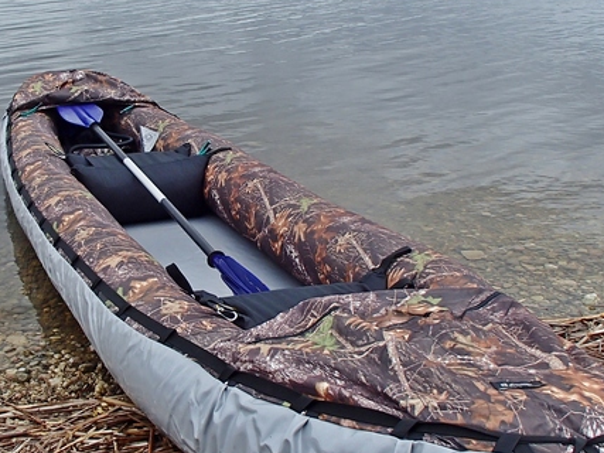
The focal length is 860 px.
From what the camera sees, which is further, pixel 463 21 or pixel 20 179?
pixel 463 21

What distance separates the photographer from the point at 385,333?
9.65 feet

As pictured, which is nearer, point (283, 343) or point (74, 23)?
point (283, 343)

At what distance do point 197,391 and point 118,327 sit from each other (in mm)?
646

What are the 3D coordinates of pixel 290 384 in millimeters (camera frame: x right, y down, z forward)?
(-39, 511, 2812)

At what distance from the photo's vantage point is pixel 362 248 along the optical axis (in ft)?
13.5

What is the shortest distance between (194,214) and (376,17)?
11.5 m

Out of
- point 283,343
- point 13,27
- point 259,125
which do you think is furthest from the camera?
point 13,27

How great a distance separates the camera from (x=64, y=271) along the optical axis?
416cm

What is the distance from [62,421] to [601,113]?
778 cm

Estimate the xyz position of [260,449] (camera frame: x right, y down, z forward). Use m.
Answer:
(-0.13, 0.72, 2.79)

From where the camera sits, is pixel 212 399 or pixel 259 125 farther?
pixel 259 125

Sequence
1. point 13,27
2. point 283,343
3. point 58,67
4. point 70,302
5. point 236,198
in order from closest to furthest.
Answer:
point 283,343
point 70,302
point 236,198
point 58,67
point 13,27

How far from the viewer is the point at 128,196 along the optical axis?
18.0ft

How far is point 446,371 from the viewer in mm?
2760

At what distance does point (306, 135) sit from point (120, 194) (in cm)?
350

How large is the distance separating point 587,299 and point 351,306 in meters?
2.61

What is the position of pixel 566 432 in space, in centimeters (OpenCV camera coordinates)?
(75, 58, 253)

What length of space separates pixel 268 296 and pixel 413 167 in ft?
13.6

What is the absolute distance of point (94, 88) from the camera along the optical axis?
279 inches

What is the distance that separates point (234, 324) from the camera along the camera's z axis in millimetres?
3450

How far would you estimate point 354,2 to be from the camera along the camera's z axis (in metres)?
18.2

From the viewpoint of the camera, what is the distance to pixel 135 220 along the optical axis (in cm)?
556
